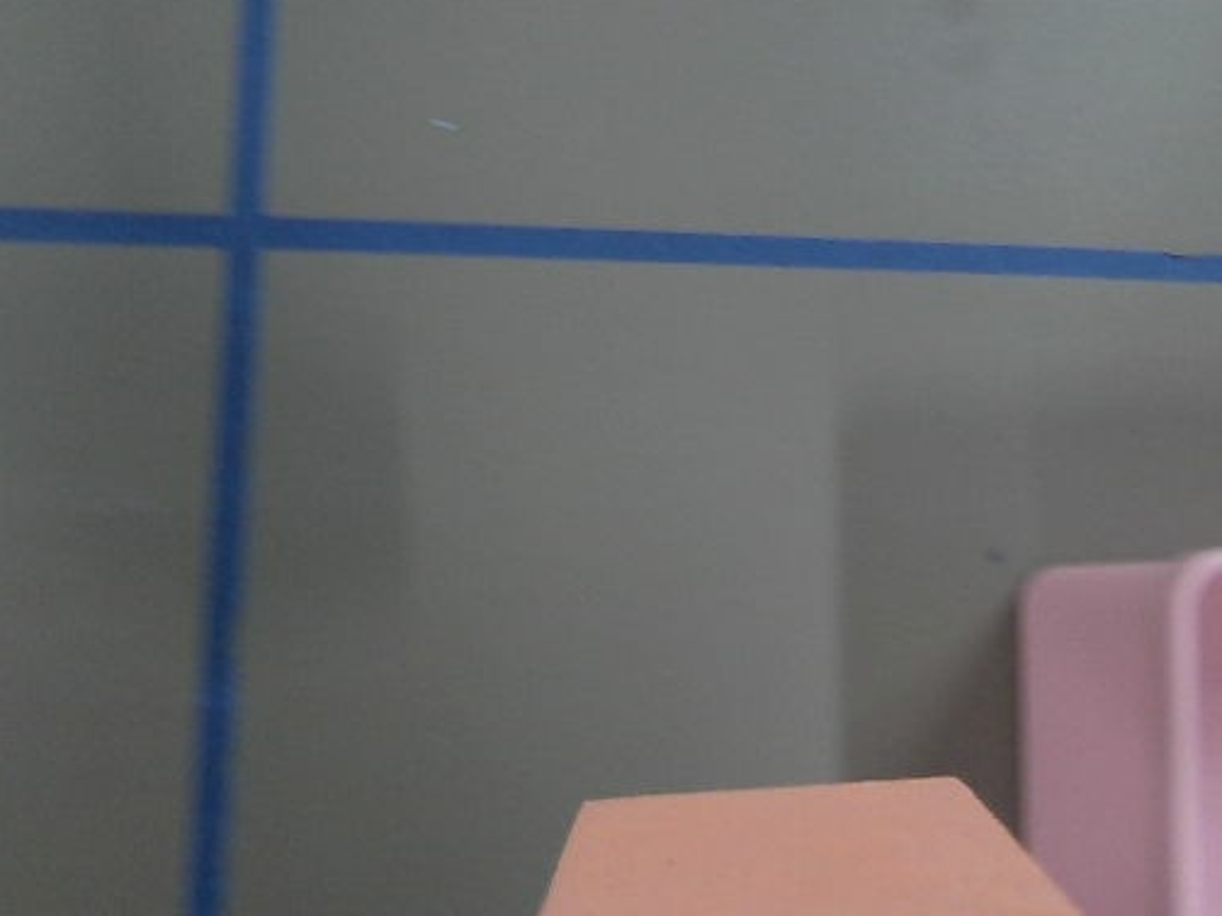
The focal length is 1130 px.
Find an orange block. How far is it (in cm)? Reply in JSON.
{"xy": [880, 897], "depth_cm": 13.5}
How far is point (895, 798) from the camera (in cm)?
16.8
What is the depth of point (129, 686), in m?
0.320
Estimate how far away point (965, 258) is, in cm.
36.0
